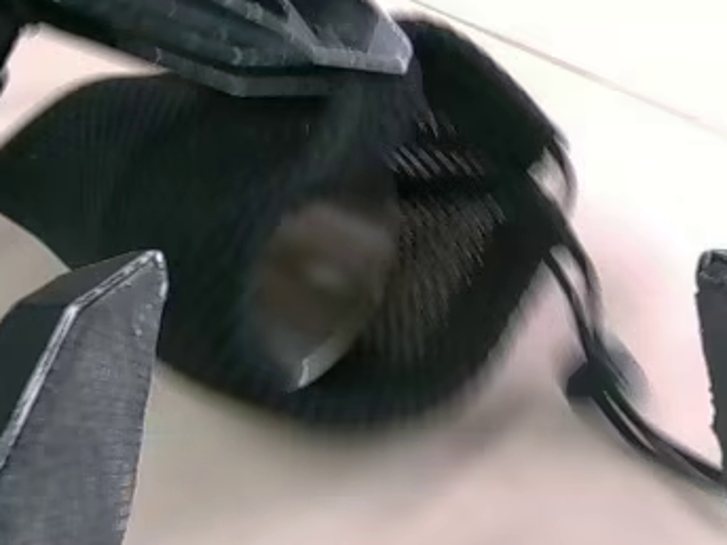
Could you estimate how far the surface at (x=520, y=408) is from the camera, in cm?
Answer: 17.6
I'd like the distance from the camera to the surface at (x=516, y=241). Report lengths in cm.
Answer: 17.4
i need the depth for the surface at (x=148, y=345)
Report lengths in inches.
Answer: 3.8
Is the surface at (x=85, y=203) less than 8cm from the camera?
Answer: no
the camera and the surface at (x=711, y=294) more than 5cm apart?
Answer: yes
